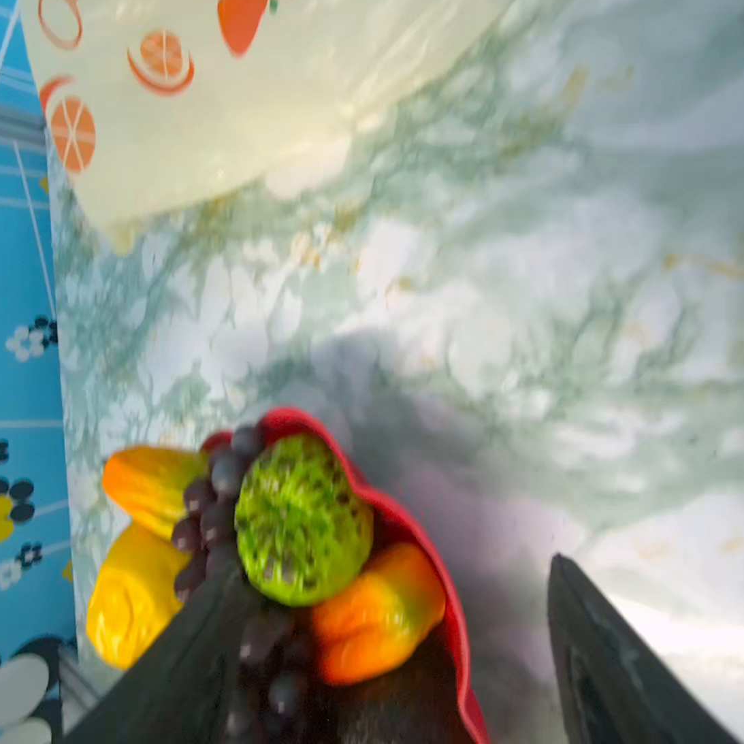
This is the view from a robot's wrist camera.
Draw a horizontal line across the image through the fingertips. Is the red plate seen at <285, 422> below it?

No.

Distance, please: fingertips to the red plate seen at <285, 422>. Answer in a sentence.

From the fingertips, the distance to the red plate seen at <285, 422> comes to 15.1 centimetres.

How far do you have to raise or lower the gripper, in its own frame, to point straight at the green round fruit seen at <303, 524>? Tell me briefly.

It's 7.8 centimetres down.

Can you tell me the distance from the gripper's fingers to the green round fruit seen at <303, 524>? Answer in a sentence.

From the fingertips, the distance to the green round fruit seen at <303, 524> comes to 11.9 centimetres.

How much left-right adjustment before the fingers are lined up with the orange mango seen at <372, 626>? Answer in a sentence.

The arm's lateral step to align the jaws with the orange mango seen at <372, 626> is 0.7 centimetres to the left.

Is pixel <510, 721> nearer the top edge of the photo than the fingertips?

No.

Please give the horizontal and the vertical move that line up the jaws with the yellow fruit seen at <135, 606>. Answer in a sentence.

In its own frame, the gripper should go toward the yellow fruit seen at <135, 606> by 13.7 centimetres to the left and 15.1 centimetres down.

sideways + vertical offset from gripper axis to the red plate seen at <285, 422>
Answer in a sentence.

Move the gripper 5.2 centimetres to the left and 6.1 centimetres down.

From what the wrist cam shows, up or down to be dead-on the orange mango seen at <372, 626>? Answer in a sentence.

To be aimed dead at the orange mango seen at <372, 626>, I should move in my camera view down.

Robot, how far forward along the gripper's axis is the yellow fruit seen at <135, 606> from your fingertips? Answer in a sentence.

Only counting the approach direction, the yellow fruit seen at <135, 606> is forward of the fingertip plane by 9.5 centimetres.

